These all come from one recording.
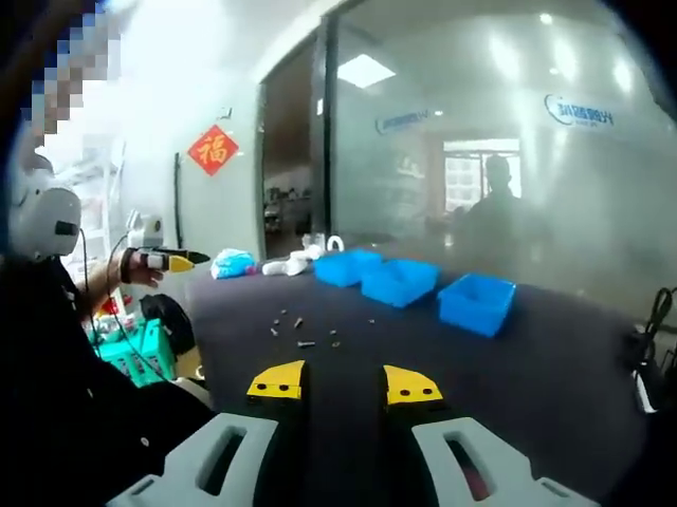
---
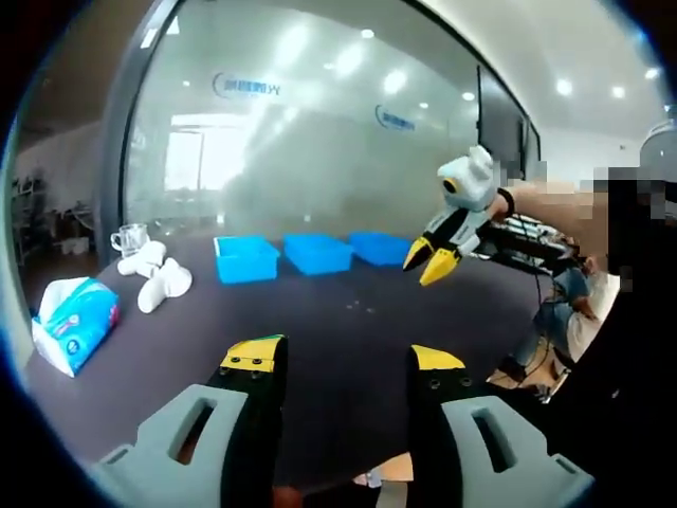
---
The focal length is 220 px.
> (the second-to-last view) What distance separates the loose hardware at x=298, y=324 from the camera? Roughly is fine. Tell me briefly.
Looks like 0.37 metres.
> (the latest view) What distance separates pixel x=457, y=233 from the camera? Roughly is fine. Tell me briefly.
0.28 metres, roughly.
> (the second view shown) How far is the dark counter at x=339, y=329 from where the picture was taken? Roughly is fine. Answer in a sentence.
The dark counter at x=339, y=329 sits about 0.27 metres away.
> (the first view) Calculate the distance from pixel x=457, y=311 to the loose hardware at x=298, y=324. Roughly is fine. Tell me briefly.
approx 0.27 metres
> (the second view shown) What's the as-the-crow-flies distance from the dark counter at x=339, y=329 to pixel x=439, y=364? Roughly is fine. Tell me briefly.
About 0.21 metres apart.
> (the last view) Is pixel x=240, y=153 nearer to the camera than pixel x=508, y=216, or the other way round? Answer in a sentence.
Pixel x=508, y=216 is closest.
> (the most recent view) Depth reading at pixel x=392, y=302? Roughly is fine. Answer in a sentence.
I'd estimate 0.36 metres.
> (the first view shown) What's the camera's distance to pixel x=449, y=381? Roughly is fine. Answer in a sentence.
I'd say 0.22 metres.
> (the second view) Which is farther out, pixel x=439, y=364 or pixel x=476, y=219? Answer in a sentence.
That's pixel x=476, y=219.
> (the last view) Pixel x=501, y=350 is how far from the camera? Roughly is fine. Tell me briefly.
Around 0.22 metres.
